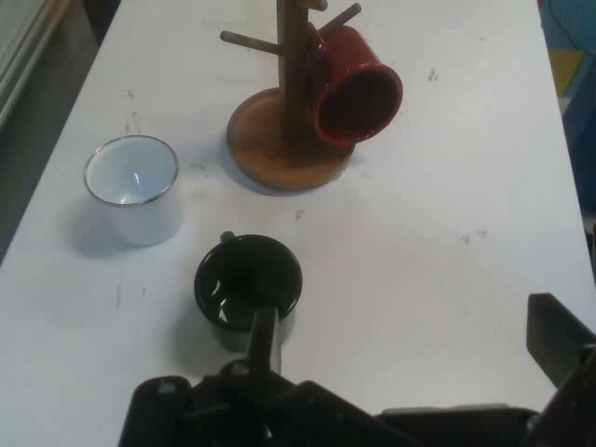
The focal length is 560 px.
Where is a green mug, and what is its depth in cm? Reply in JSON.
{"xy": [248, 281], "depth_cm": 51.7}
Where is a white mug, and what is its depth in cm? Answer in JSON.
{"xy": [133, 184], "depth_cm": 57.4}
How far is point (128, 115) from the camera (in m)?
0.672
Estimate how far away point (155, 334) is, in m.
0.526
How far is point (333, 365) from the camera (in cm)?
51.5
